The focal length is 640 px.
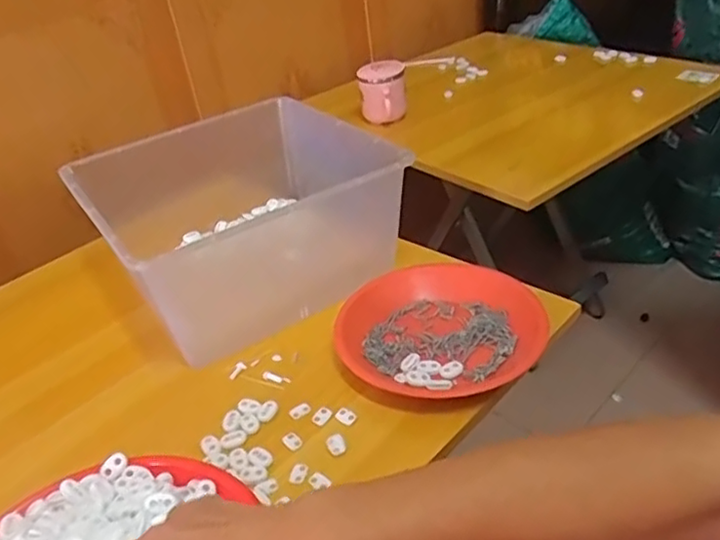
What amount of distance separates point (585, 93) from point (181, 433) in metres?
1.035

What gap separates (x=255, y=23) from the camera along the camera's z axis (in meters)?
1.163

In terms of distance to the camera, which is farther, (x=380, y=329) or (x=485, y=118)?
(x=485, y=118)

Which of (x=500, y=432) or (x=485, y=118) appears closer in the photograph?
(x=500, y=432)

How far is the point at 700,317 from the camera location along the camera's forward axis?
4.102 feet

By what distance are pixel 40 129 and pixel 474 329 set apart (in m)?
0.699

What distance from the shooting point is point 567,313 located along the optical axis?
638 millimetres

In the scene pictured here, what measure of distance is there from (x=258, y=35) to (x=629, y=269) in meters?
0.900

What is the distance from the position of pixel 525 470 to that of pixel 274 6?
1060mm

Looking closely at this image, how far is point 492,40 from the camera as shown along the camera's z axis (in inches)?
53.67

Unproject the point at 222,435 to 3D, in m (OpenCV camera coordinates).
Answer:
(-0.117, 0.141, 0.543)

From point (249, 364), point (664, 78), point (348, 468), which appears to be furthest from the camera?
point (664, 78)

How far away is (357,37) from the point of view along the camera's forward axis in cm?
126.7

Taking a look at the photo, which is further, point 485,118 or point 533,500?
point 485,118

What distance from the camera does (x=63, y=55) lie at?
0.914 metres

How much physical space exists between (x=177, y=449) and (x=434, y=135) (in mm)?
1141

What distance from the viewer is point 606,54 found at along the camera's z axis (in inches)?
46.52

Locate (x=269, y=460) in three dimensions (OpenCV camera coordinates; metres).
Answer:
(-0.073, 0.155, 0.518)

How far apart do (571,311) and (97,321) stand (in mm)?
504

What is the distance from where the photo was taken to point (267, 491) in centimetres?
49.4

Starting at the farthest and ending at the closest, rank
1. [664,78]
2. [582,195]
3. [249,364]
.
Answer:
[582,195] → [664,78] → [249,364]

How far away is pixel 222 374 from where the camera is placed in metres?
0.613

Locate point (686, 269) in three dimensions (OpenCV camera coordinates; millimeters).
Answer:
(705, -1, 1378)
